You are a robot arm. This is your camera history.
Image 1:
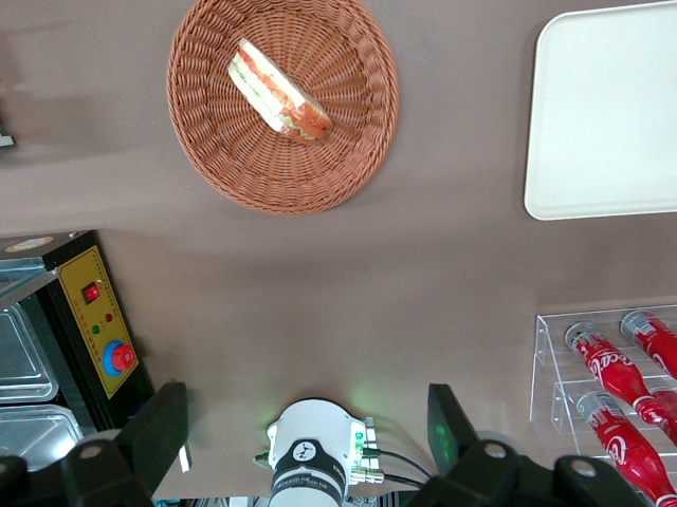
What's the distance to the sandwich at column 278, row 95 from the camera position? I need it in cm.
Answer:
45.8 cm
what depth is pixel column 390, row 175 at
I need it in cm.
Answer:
59.3 cm
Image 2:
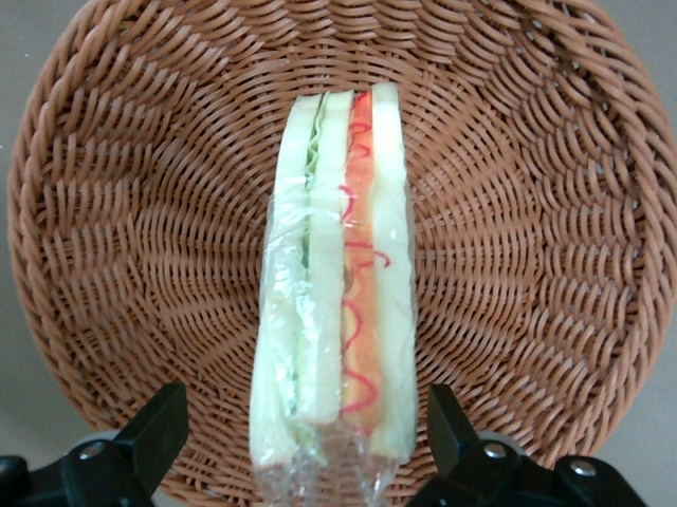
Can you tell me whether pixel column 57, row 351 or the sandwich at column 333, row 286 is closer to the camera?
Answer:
The sandwich at column 333, row 286
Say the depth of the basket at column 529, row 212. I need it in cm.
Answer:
21.1 cm
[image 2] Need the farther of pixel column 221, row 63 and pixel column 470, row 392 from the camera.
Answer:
Pixel column 470, row 392
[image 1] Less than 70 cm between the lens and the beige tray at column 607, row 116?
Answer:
Yes
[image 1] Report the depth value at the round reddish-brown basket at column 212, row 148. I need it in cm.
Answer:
57.1 cm
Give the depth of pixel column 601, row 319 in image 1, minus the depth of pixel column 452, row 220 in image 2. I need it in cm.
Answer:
45.3 cm
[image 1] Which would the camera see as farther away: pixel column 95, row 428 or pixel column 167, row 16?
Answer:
Pixel column 95, row 428
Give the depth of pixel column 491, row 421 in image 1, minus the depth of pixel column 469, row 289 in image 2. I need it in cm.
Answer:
54.6 cm
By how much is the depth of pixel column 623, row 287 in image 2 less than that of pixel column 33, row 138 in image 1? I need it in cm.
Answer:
42.4 cm
